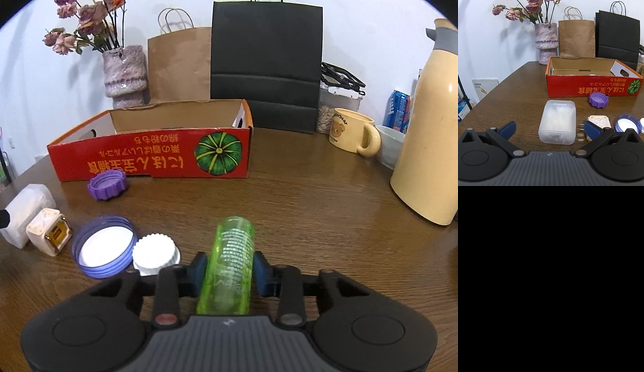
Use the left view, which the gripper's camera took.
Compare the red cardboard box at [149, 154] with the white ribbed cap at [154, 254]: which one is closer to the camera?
the white ribbed cap

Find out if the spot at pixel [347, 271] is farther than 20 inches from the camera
no

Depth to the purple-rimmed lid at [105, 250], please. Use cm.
17.3 centimetres

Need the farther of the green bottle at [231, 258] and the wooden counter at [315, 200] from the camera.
the wooden counter

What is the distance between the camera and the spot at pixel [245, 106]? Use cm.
35.2 centimetres

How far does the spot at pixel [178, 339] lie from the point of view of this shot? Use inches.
1.8 inches

